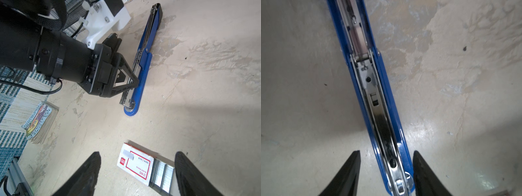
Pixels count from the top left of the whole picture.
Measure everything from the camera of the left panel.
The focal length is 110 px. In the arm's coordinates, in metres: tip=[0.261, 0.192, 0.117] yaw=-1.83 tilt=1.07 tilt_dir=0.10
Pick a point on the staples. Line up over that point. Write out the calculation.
Staples: pixel (162, 173)
Spot straight below the gripper: (172, 160)
Offset right in the picture ~ -0.016 m
Offset up in the picture ~ -0.018 m
Picture right, in the arm's axes = (cos(yaw), sin(yaw)) = (cos(-1.83), sin(-1.83)) = (-0.256, -0.967)
Picture up, in the arm's axes = (-sin(yaw), cos(yaw)) = (0.967, -0.256)
Move = offset right * picture right + offset up * picture up = -0.016 * (-0.256, -0.967) + (-0.018) * (0.967, -0.256) = (-0.013, 0.020) m
Goal = tip + move = (0.261, 0.192) + (-0.013, 0.020) = (0.248, 0.212) m
Distance to move = sqrt((-0.013)**2 + 0.020**2) = 0.024 m
Lined up before the move (within 0.02 m)? 0.024 >= 0.02, so no
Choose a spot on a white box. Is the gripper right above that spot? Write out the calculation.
White box: pixel (137, 165)
Spot straight below the gripper: (172, 160)
Offset right in the picture ~ -0.057 m
Offset up in the picture ~ -0.008 m
Picture right, in the arm's axes = (cos(yaw), sin(yaw)) = (cos(-1.83), sin(-1.83)) = (-0.256, -0.967)
Picture up, in the arm's axes = (-sin(yaw), cos(yaw)) = (0.967, -0.256)
Move = offset right * picture right + offset up * picture up = -0.057 * (-0.256, -0.967) + (-0.008) * (0.967, -0.256) = (0.007, 0.057) m
Goal = tip + move = (0.261, 0.192) + (0.007, 0.057) = (0.268, 0.249) m
Distance to move = sqrt(0.007**2 + 0.057**2) = 0.057 m
Lined up (within 0.02 m)? 0.057 >= 0.02, so no
